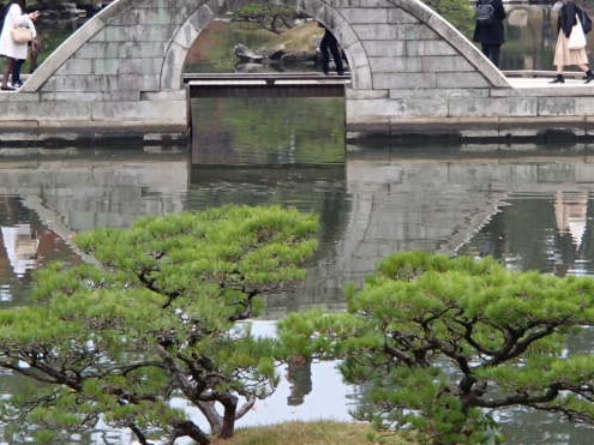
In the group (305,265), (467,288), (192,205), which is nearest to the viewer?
(467,288)

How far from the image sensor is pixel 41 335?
873 centimetres

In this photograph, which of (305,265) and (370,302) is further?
(305,265)

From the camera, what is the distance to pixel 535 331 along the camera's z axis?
29.4ft

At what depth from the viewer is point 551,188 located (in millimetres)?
21493

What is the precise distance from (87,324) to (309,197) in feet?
40.5

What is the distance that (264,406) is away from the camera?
11.9 m

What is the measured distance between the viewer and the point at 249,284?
9.33 meters

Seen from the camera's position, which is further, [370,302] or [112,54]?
[112,54]

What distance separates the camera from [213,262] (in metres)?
9.30

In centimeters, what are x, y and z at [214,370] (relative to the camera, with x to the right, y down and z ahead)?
(-50, 89, 921)

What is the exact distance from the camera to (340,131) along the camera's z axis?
2783cm

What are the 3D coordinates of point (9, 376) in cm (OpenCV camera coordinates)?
(-244, 130, 1296)

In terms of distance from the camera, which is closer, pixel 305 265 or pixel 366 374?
pixel 366 374

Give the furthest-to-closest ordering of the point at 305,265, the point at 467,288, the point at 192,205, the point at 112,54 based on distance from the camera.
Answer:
the point at 112,54 > the point at 192,205 > the point at 305,265 > the point at 467,288

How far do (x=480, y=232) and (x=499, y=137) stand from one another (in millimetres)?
6988

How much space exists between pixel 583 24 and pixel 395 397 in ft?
60.1

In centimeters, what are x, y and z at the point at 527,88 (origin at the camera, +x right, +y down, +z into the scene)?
(379, -221, 2521)

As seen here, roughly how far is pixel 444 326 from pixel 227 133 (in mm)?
19021

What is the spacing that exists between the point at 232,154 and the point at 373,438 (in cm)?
1646

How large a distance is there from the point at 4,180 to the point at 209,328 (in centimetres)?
1398

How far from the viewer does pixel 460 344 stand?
8968 millimetres

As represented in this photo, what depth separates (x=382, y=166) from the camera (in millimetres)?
23399
